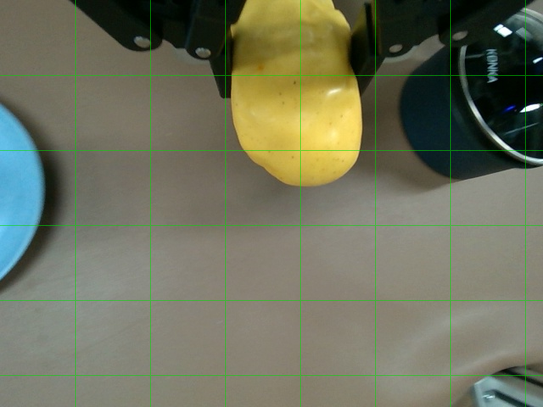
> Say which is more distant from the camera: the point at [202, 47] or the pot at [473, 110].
pot at [473, 110]
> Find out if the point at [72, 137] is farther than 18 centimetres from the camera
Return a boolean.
True
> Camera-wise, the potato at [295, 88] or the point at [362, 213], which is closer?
potato at [295, 88]
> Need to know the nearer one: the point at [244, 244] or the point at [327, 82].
point at [327, 82]
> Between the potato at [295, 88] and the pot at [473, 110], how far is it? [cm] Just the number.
24.7
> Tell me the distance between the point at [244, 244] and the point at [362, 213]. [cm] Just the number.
13.8
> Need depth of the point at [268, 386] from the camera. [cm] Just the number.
31.3
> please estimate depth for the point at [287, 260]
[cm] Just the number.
33.5
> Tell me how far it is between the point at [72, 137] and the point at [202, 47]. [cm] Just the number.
24.4
